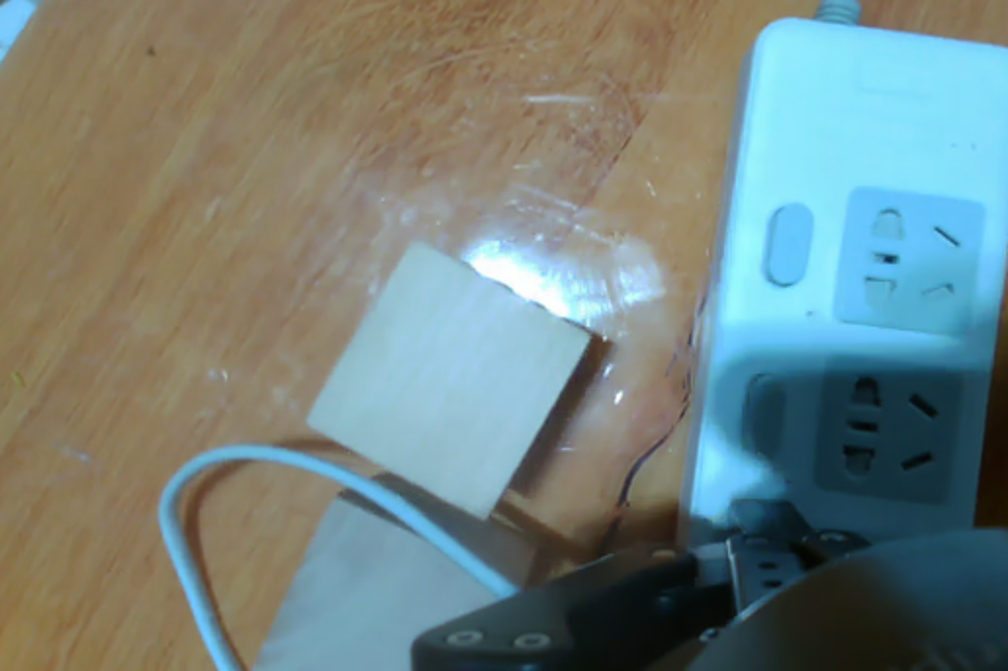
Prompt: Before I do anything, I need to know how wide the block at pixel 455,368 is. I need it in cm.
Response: approximately 4.8 cm

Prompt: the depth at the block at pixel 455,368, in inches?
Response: approximately 8.1 in

